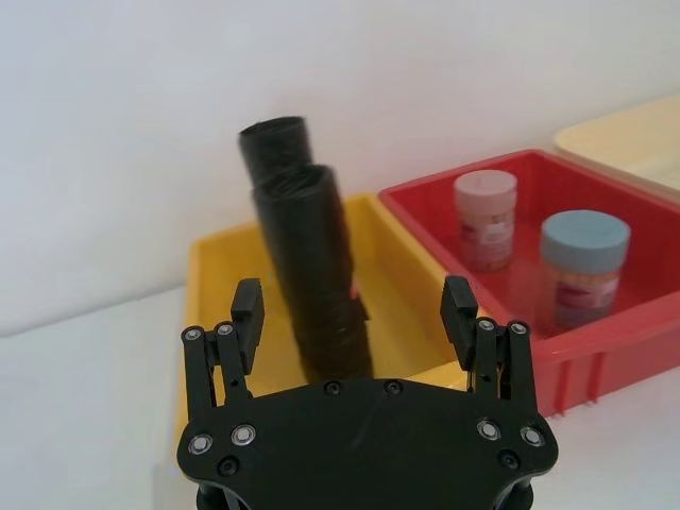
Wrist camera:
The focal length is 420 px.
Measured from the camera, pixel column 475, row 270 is 40.1 cm away.
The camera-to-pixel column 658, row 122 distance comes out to 50.7 cm.
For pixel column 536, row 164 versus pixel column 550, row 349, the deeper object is pixel column 536, row 164.
